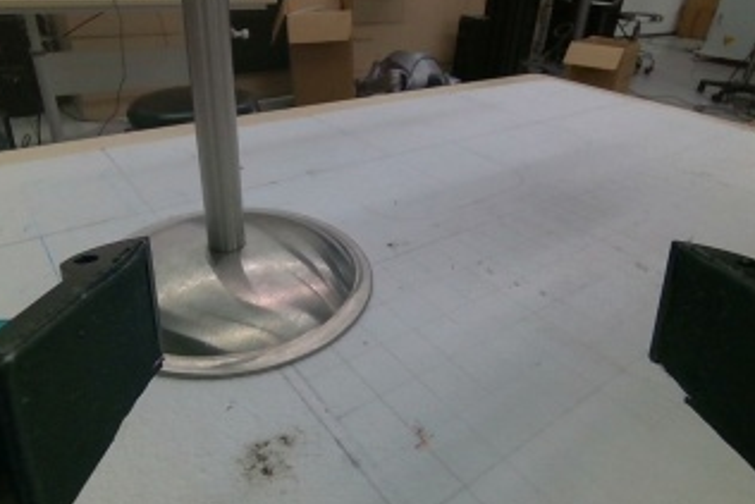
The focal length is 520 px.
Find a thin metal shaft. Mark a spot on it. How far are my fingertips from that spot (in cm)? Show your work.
Where the fingertips would meet: at (398, 265), depth ≈ 11.4 cm
Thin metal shaft: at (204, 20), depth ≈ 20.8 cm
Forward = object depth - fingertip depth = 20.8 - 11.4 = 9.4 cm
Right of the fingertips ≈ -7.0 cm
Down from the fingertips ≈ -9.3 cm
Straight-line distance = sqrt(forward^2 + right^2 + down^2) = sqrt(9.4^2 + (-7.0)^2 + (-9.3)^2) = 15.0 cm
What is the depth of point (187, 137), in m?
0.463
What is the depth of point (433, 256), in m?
0.305
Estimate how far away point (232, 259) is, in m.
0.266
